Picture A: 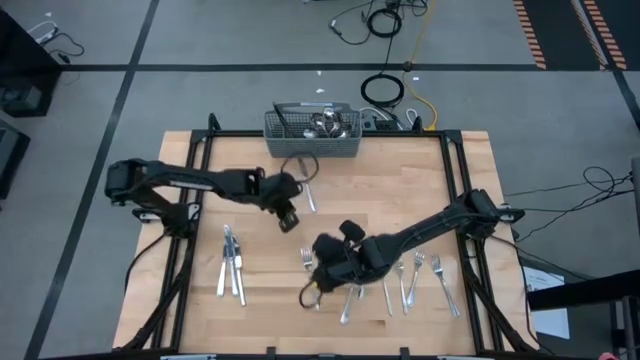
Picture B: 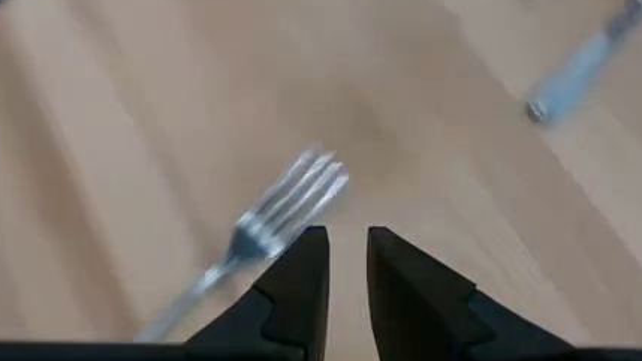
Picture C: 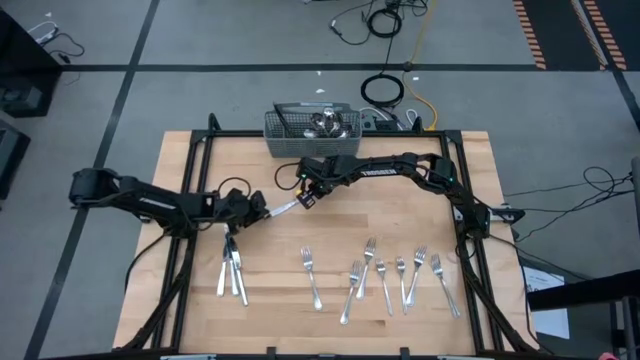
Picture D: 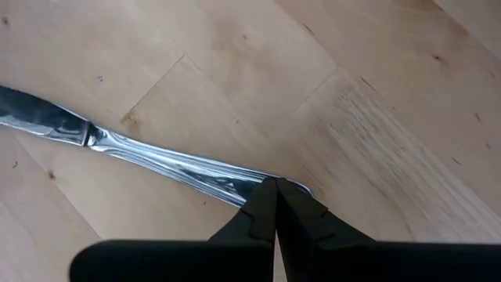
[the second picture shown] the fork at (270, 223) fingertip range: 0.142 m
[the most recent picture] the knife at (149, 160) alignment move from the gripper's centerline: left 0.057 m / up 0.007 m
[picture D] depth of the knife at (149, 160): 0.116 m
